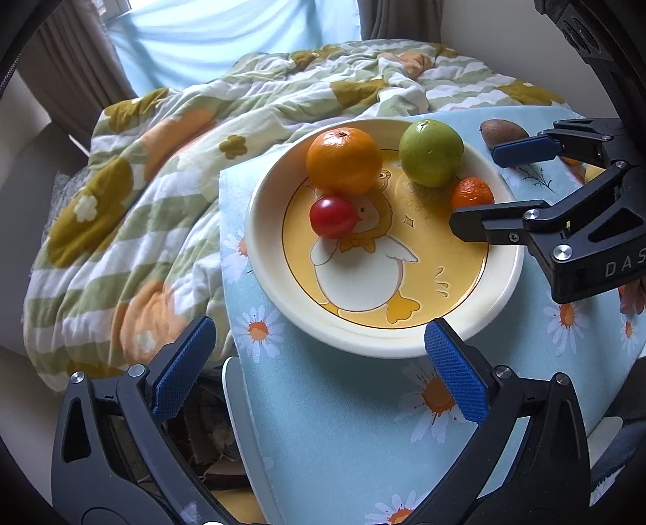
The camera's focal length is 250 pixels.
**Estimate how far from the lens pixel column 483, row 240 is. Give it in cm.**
11.5

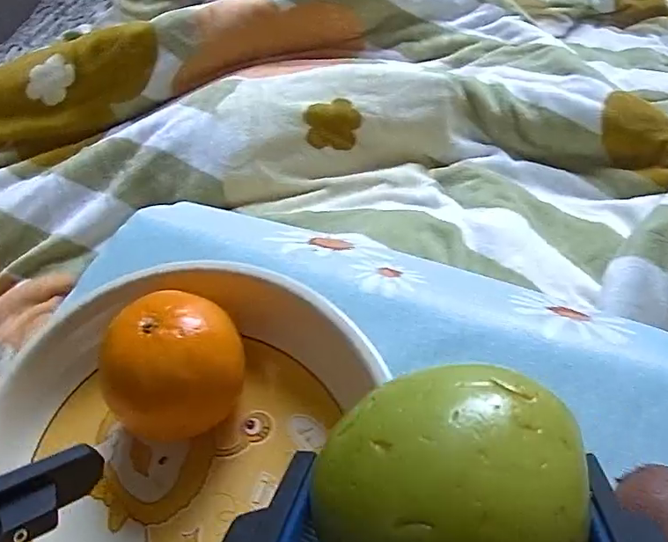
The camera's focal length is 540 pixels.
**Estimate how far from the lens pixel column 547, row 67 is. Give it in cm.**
58.9

